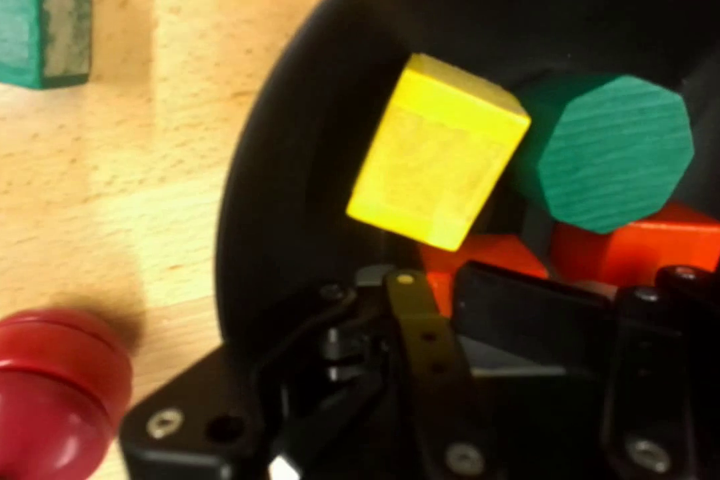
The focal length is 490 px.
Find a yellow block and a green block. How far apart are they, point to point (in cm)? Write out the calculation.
Yellow block: at (438, 160), depth ~ 12.5 cm
Green block: at (621, 149), depth ~ 12.9 cm
Difference in the image plane ~ 4.9 cm
Depth difference = 12.9 - 12.5 = 0.4 cm
Total distance = sqrt(difference in the image plane**2 + depth difference**2) = sqrt(4.9**2 + 0.4**2) = 4.9 cm
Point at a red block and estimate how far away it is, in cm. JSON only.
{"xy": [489, 254], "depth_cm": 15.2}
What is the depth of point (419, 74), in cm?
11.6
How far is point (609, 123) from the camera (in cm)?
12.5
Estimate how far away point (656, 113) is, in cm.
12.5
